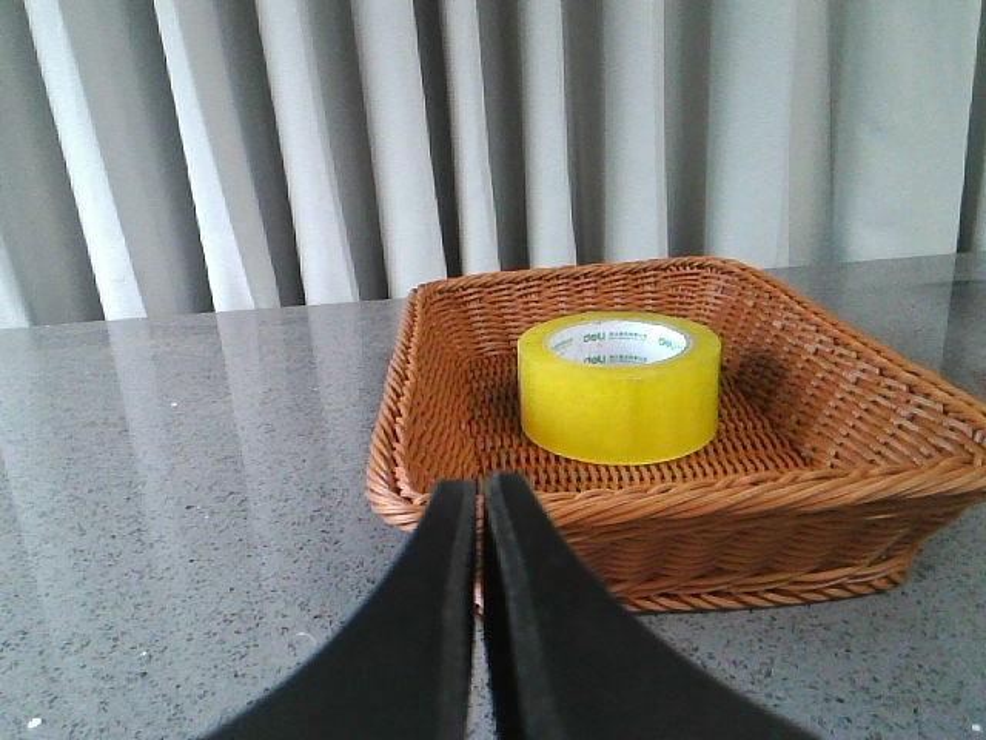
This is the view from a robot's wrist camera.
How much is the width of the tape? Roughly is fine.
11 cm
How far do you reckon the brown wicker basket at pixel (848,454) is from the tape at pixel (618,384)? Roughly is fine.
11 cm
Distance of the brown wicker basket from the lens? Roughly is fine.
36 cm
